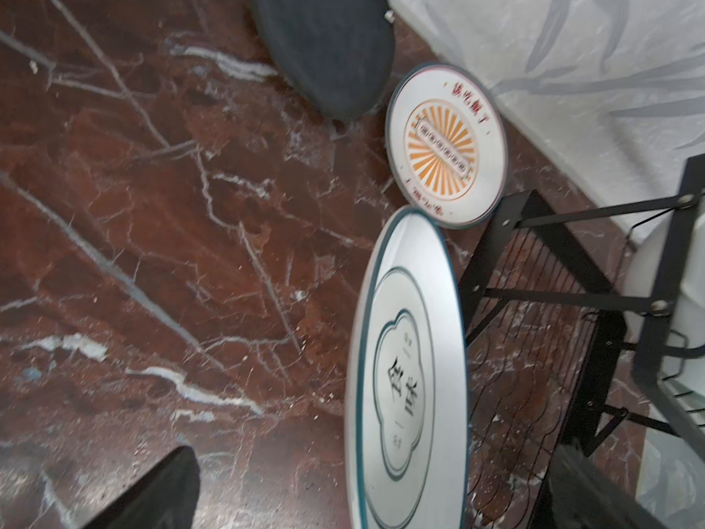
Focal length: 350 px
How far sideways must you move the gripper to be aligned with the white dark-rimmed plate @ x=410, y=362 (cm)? 2.4 right
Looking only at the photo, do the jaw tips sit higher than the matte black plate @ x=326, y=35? no
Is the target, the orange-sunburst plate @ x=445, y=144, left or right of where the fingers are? right
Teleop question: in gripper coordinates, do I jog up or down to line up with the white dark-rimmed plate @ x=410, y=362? down
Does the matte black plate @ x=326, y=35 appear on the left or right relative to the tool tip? left
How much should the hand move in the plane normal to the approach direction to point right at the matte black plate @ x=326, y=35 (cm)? 4.9 left and 12.7 up
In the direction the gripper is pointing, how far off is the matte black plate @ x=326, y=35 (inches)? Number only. 15.9
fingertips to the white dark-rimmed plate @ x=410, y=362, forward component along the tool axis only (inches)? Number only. 4.3
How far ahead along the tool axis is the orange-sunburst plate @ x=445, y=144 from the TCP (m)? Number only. 0.431
